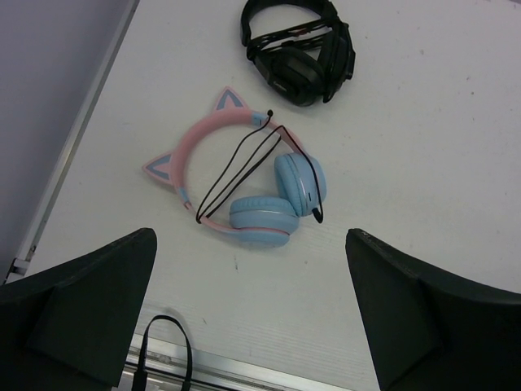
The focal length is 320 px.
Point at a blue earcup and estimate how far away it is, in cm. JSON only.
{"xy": [250, 212], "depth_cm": 38.0}
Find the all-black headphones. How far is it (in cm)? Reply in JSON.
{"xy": [301, 77], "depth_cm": 42.7}
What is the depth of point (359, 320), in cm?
43.7
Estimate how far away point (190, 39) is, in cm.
49.4
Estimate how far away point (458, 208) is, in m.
0.479
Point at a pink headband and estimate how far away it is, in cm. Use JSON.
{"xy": [167, 169], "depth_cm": 43.0}
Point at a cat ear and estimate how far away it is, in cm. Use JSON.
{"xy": [229, 99], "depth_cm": 47.3}
